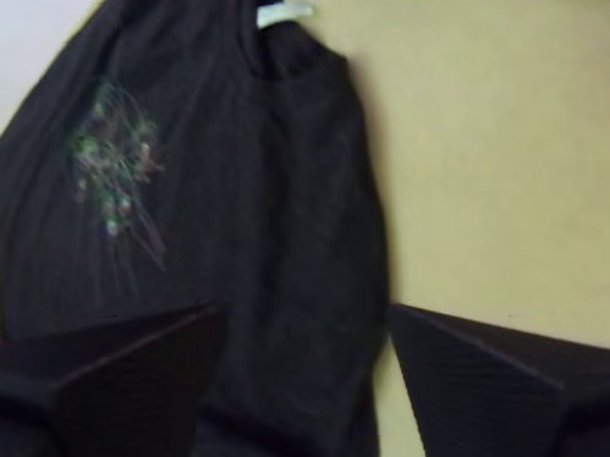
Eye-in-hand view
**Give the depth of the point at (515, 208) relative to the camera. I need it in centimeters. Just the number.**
19.6

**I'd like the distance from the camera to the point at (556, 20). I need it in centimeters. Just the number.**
17.8

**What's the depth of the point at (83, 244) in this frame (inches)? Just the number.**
15.8

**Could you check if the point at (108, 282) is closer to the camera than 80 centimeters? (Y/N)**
Y

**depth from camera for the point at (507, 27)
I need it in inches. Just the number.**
7.6

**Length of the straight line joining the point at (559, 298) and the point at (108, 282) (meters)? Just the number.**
0.372

